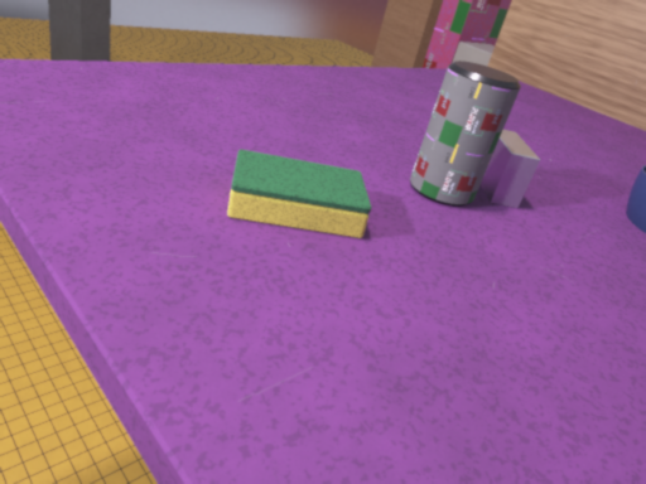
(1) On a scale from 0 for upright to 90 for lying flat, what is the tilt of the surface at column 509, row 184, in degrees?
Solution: 0
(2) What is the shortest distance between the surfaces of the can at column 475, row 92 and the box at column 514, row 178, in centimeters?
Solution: 2.0
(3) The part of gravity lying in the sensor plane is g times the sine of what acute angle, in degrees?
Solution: 59
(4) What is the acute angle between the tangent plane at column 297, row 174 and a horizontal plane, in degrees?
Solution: 0
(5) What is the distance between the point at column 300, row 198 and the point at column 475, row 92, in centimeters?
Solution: 18.3
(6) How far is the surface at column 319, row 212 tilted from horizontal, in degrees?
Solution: 88
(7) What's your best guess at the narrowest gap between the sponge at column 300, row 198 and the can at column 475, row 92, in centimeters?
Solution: 7.8
